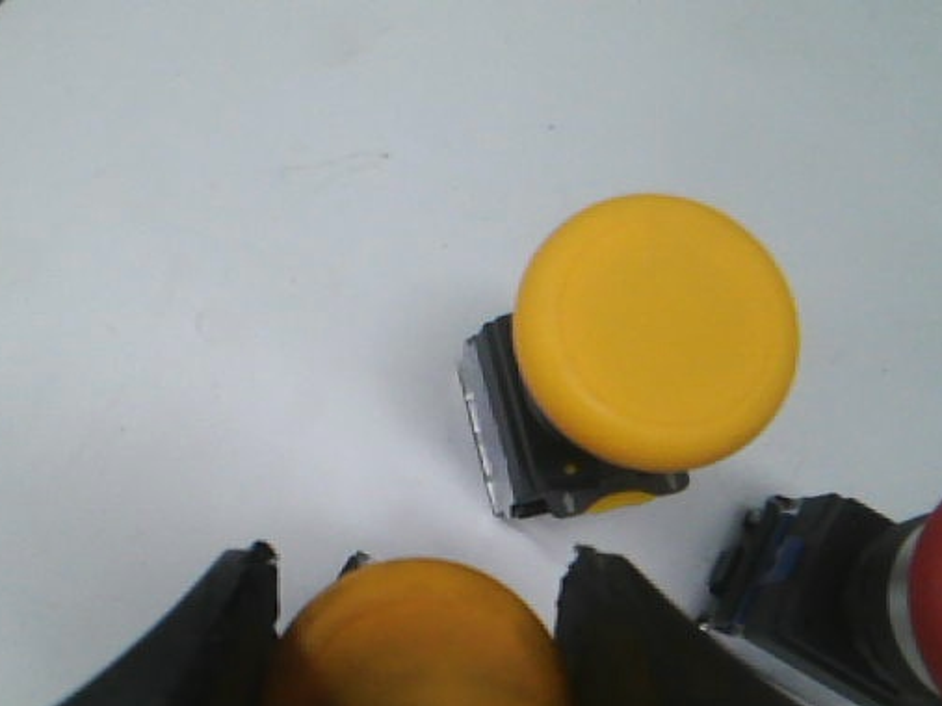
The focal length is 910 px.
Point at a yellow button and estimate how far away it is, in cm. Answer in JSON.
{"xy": [654, 316], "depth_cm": 12.1}
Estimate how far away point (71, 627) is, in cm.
17.7
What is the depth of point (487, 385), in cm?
16.9
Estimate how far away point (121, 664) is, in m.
0.091
